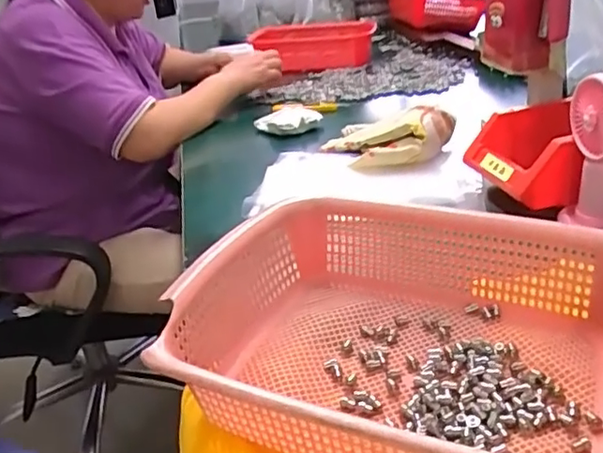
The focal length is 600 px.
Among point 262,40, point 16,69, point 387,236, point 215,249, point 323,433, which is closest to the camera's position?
point 323,433

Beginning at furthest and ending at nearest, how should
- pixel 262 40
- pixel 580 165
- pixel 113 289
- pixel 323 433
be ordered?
1. pixel 262 40
2. pixel 113 289
3. pixel 580 165
4. pixel 323 433

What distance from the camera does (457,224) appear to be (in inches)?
17.72

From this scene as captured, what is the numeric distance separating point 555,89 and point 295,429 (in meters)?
0.56

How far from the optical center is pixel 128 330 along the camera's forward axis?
1.10 metres

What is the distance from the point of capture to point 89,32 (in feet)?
3.08

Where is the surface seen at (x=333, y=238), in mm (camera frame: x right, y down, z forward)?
(27, 10, 495)

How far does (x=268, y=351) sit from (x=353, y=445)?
14.2 centimetres

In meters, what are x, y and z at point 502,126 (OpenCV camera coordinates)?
(0.224, -0.112, 0.652)

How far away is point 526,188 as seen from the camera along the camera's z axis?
57.1cm

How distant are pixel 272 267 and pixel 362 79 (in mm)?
796

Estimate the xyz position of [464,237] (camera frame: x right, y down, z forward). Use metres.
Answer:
(0.124, 0.009, 0.447)

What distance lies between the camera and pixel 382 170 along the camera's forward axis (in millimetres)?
730

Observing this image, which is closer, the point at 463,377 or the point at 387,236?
the point at 463,377

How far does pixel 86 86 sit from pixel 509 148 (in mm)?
606

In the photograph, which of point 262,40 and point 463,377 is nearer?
point 463,377

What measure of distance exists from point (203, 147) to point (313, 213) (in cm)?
51.3

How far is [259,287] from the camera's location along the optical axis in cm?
45.7

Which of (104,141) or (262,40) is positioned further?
(262,40)

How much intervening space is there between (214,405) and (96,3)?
91.9 cm

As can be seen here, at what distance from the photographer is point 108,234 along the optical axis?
3.603ft

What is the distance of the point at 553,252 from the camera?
415 millimetres

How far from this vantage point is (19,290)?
46.15 inches
